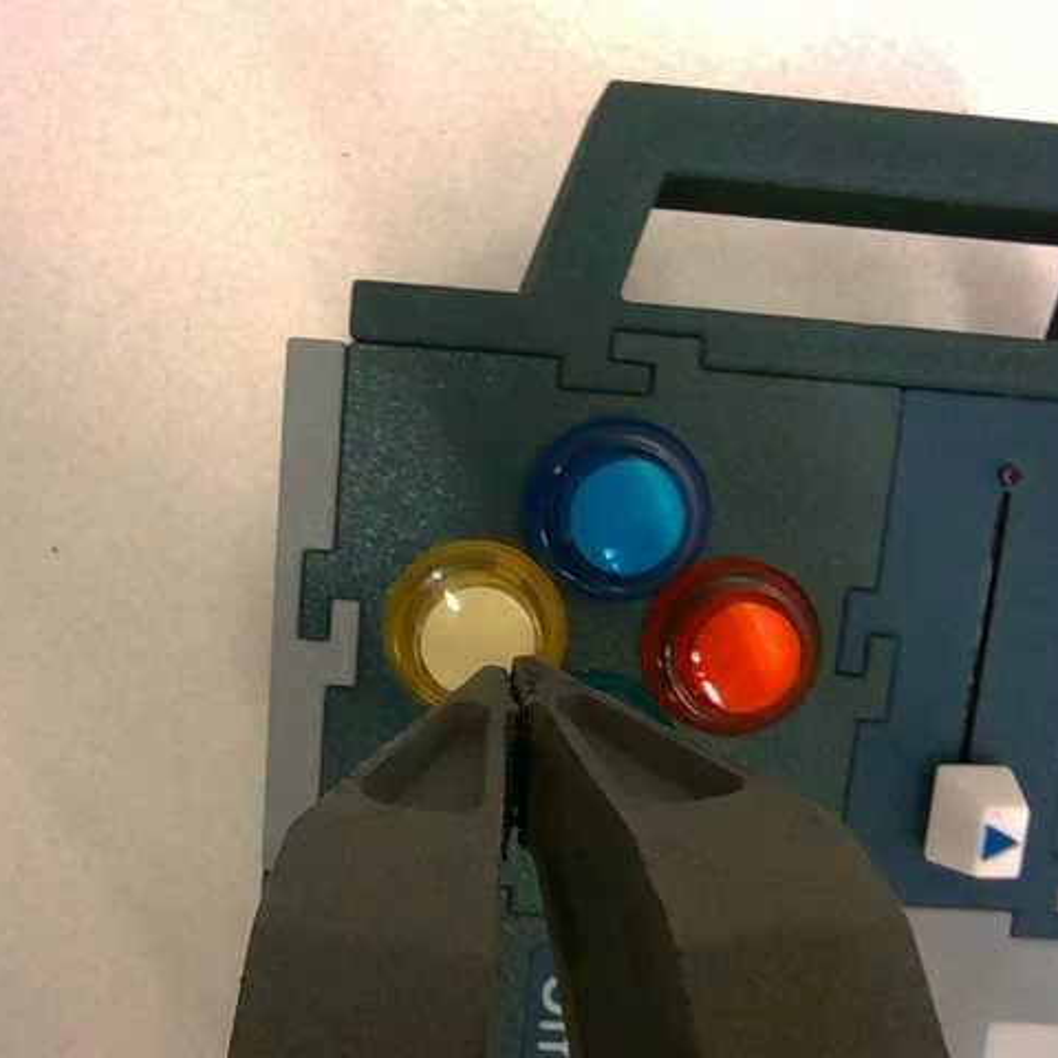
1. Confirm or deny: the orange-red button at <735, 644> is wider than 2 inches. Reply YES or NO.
NO.
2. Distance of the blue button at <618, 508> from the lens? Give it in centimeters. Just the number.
16.0
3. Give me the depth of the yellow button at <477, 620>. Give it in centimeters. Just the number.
16.2
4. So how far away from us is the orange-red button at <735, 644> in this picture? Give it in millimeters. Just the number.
163
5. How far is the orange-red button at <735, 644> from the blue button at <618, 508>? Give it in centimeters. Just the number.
3.2
